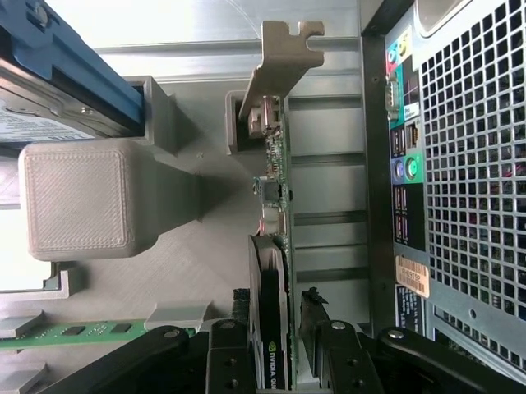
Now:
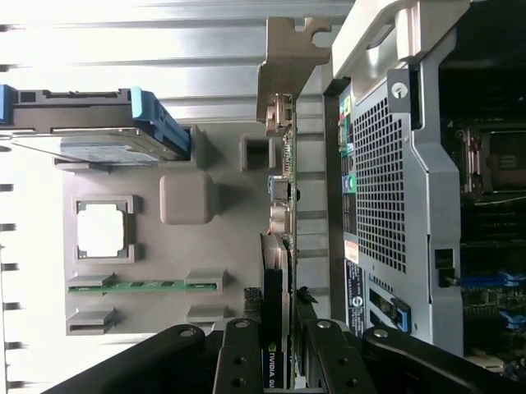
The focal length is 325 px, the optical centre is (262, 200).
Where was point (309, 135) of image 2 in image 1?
[335, 100]
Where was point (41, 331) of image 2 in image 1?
out of view
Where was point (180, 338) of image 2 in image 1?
on the gripper
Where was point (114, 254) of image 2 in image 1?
[38, 285]
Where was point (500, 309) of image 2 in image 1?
out of view
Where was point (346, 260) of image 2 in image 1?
[397, 285]
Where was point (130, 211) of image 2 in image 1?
hidden
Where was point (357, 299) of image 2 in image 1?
hidden
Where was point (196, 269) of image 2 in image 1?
[166, 303]
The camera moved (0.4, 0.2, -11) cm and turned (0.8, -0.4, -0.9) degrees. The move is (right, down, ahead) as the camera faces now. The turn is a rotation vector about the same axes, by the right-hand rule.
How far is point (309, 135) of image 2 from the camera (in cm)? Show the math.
Match in image 1: (335, 100)
Lens distortion: small
Without the rotation = (335, 100) rotated by (-0.8, 0.4, 0.9) degrees = (339, 106)
Parallax in x = 339 - 309 = 30 px
Pixels from centre = 339 - 262 = 77 px
Depth = (focal length * move right - pixels from centre * move ahead) / parallax = (325 * 0.4 - 77 * (-11)) / 30 = (130 - (-847)) / 30 = 977 / 30 = 32.6 cm
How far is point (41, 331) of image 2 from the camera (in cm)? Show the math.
Match in image 1: out of view, so can't triangulate
Depth by eye ~ 32.7 cm
